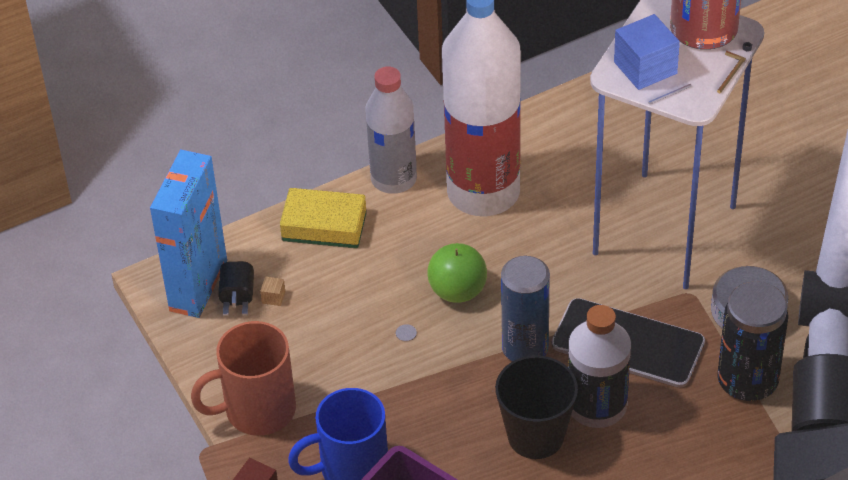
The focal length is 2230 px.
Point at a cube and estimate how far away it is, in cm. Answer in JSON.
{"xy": [646, 51], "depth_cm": 233.5}
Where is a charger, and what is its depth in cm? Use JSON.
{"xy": [236, 285], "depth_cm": 254.2}
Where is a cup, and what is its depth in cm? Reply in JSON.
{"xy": [536, 404], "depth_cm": 243.7}
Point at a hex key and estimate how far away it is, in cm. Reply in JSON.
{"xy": [733, 71], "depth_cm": 237.4}
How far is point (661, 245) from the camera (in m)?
2.604
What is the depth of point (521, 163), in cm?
269.7
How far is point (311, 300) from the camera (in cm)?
256.7
